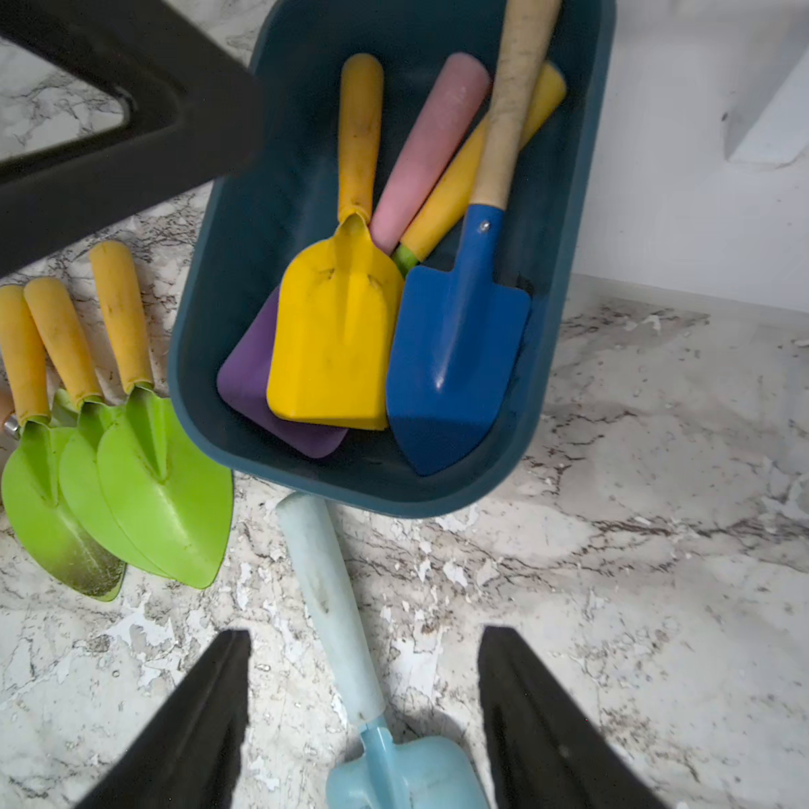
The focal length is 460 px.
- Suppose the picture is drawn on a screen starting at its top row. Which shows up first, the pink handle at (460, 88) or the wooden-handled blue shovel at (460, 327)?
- The pink handle
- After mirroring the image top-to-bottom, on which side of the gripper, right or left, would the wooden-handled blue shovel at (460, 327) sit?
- Right
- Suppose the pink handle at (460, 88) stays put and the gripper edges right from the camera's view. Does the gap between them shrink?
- Yes
